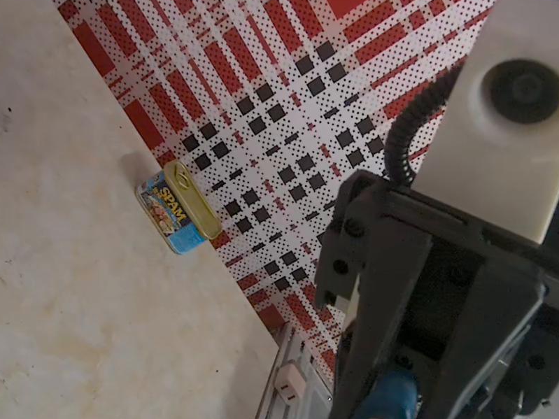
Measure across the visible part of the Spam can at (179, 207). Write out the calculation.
True span ≈ 6.4 cm
Opposite edges: (155, 224), (201, 193)
Apparent span = √((201 − 155)² + (224 − 193)²) = 55 px
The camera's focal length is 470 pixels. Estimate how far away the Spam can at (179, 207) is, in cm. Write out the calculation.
Depth = focal length × true span ÷ apparent span = 470 × 6.4 ÷ 55 = 54.7 cm
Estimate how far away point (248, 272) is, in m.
0.767
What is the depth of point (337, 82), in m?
0.657
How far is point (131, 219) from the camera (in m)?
0.538
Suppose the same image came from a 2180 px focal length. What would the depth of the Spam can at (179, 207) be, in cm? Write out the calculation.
Depth = focal length × true span ÷ apparent span = 2180 × 6.4 ÷ 55 = 253.7 cm
